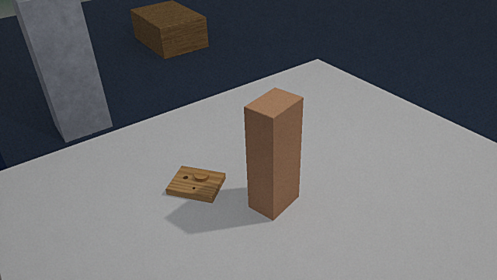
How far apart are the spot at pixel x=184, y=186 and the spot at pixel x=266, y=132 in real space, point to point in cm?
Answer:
19.1 centimeters
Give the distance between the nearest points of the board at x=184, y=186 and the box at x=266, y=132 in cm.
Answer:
5.3 centimeters
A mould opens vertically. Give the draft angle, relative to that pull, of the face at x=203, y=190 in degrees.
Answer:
90 deg
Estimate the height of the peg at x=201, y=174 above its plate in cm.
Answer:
0.6 centimeters
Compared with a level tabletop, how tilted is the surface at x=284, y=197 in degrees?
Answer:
90 deg
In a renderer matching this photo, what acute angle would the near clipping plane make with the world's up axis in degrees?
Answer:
35 deg
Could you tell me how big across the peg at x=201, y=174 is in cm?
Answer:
2.3 centimeters
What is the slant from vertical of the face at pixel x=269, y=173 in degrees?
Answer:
0 deg
